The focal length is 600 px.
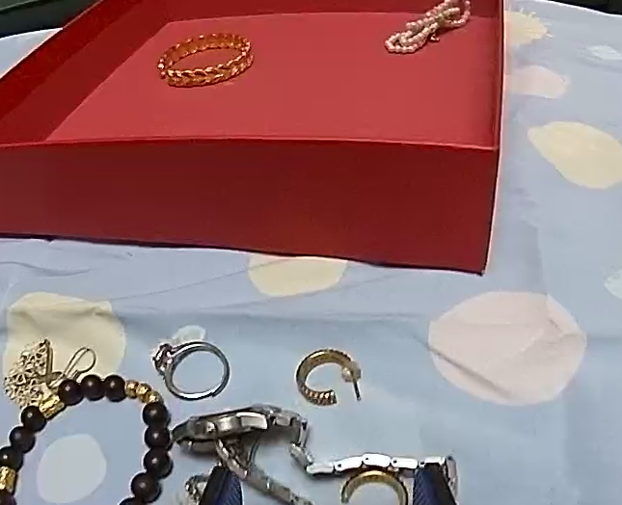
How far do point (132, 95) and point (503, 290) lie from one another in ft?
0.799

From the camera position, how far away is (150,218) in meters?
0.215

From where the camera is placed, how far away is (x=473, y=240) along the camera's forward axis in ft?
0.599

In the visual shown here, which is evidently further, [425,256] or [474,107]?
[474,107]

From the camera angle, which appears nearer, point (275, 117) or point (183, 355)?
point (183, 355)

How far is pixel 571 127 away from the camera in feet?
0.819

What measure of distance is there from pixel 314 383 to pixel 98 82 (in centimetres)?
26.6

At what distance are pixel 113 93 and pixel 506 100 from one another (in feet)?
0.730

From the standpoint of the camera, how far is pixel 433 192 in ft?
0.573

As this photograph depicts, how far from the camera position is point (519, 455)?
0.143 m

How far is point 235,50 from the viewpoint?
354 millimetres

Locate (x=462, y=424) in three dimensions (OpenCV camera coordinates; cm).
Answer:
(4.1, 4.6, 15.3)

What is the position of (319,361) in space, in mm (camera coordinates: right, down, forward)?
(3, 32, 175)

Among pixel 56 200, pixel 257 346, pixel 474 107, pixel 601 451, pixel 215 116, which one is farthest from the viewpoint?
pixel 215 116

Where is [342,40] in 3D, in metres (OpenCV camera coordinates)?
(0.018, -0.128, 0.343)

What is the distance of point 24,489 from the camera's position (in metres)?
0.154

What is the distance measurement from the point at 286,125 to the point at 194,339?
128mm

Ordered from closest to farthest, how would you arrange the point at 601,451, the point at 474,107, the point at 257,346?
the point at 601,451
the point at 257,346
the point at 474,107

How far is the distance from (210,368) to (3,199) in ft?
0.420

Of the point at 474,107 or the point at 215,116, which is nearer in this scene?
the point at 474,107

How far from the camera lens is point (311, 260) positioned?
20.7cm

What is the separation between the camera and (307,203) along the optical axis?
19.1 cm

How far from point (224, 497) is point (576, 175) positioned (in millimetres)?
190
